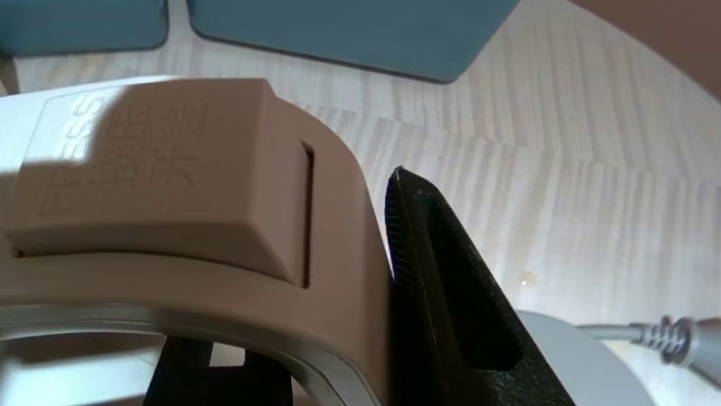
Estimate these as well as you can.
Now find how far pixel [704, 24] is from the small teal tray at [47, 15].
43.6 centimetres

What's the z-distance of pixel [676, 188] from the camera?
36.0 centimetres

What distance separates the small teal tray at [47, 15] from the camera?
28.0 centimetres

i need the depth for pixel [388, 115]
33.6 centimetres

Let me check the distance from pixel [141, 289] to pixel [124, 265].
0.4 centimetres

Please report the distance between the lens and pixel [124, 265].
6.9 centimetres

